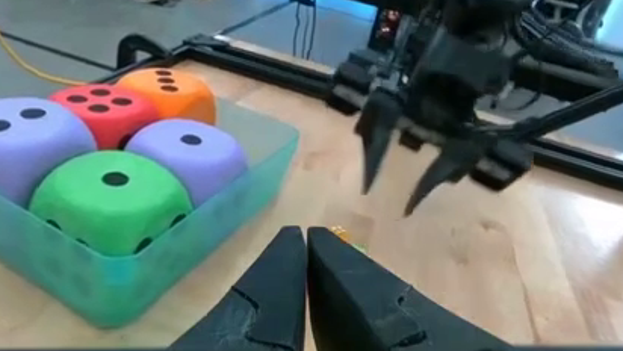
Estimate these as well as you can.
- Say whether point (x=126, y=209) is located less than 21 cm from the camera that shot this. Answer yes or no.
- No.
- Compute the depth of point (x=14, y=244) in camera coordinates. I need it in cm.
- 29.9 cm.
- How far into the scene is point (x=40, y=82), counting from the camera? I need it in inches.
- 94.7 in.
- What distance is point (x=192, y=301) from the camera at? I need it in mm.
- 341 mm.
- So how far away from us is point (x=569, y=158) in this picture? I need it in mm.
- 735 mm.
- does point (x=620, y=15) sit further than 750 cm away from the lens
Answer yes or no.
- No.
